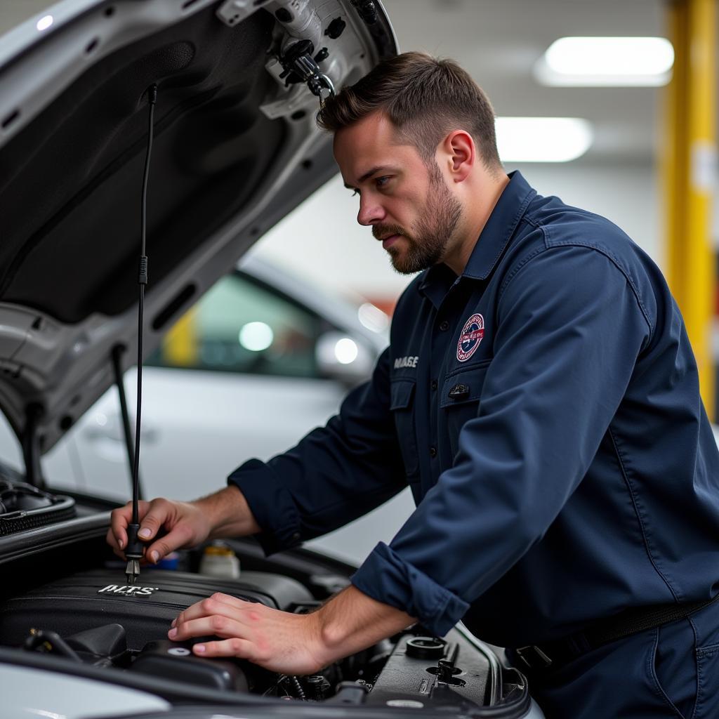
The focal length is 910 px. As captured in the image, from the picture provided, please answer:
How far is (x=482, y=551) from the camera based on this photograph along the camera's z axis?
1120mm

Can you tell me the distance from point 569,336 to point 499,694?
553mm

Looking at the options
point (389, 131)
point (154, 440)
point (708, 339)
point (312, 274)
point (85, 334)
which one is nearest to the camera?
point (389, 131)

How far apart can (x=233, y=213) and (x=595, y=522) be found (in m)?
1.06

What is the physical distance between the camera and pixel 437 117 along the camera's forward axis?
149 cm

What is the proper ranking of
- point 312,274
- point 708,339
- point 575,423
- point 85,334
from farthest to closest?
point 312,274 > point 708,339 > point 85,334 > point 575,423

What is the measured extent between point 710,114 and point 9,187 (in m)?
4.64

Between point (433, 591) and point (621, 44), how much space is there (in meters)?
6.34

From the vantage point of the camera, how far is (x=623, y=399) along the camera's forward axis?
1.32 metres

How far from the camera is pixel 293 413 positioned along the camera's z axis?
354cm

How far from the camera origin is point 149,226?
6.27ft

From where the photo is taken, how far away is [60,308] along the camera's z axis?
1.93 m

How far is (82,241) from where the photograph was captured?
5.90ft

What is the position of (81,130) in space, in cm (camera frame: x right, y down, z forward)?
(-43, -35, 140)

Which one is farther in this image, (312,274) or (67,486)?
(312,274)

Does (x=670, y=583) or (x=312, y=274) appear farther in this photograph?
(x=312, y=274)

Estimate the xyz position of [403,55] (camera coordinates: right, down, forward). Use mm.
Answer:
(76, -527, 1578)

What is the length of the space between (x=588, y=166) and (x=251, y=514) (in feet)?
33.4

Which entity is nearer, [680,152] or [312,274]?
[680,152]

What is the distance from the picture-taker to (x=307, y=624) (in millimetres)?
1208

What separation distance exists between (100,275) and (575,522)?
3.79ft

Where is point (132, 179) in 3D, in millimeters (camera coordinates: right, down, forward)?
(-425, -337, 1704)

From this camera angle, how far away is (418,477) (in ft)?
5.34
